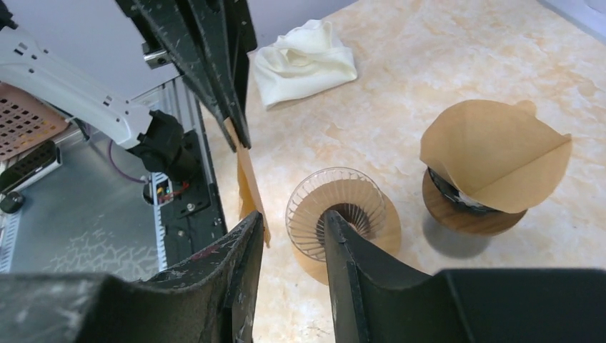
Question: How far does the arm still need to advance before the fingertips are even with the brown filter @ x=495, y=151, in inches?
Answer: 5 in

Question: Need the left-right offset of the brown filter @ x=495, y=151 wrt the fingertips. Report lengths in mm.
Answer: 184 mm right

